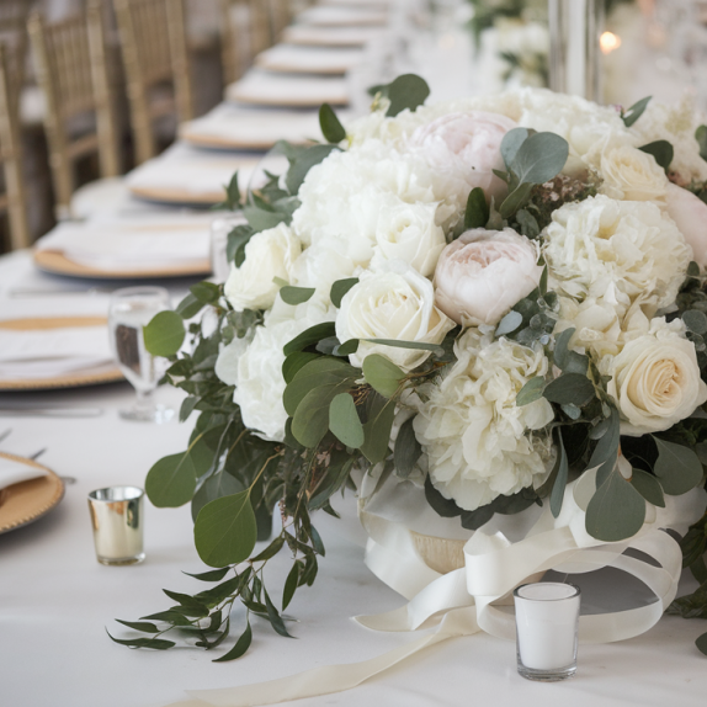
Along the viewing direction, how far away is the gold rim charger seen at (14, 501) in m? 1.80 metres
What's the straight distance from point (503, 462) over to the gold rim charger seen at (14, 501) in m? 0.54 metres
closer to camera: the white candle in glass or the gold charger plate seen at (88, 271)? the white candle in glass
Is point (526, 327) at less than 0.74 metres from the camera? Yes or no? no
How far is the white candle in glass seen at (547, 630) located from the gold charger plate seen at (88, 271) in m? 1.27 metres
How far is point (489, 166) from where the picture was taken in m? 1.65 metres
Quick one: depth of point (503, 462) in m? 1.54 metres
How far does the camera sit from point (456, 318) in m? 1.55 metres
